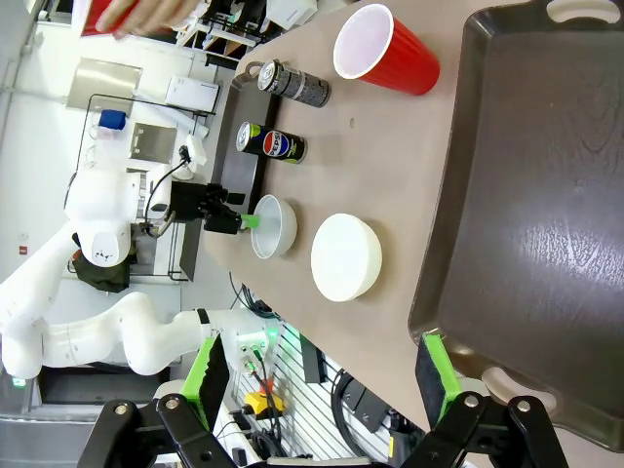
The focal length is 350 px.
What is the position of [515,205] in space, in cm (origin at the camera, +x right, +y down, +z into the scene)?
(19.1, -3.5, 30.4)

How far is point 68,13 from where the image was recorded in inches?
103.26

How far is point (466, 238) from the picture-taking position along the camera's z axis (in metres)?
0.35

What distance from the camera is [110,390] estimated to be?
3265mm

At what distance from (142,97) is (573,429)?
4.20 metres

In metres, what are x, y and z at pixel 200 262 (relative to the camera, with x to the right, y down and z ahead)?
(-1.308, 0.233, 3.830)

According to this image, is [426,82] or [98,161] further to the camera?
[98,161]

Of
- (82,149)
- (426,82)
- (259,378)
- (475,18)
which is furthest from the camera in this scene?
(82,149)

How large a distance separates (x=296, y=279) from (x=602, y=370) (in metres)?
0.48

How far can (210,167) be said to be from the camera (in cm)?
369.6

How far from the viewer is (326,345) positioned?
53.2 cm

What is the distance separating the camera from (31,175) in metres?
2.81

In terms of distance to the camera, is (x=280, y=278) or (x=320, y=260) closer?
(x=320, y=260)

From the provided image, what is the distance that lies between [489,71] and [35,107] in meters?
4.10

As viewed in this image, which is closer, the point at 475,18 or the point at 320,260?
the point at 475,18

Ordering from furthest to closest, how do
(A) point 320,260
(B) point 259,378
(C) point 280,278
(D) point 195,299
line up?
(D) point 195,299 → (B) point 259,378 → (C) point 280,278 → (A) point 320,260

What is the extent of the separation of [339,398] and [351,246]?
403 millimetres

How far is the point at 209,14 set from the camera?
101.99 inches

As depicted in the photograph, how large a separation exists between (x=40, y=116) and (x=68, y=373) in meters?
2.75

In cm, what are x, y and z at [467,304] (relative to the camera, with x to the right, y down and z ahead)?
(15.6, 6.5, 34.1)

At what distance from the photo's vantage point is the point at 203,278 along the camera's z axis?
3718 millimetres

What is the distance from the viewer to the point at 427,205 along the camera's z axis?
1.299 feet

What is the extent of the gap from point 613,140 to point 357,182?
342 millimetres
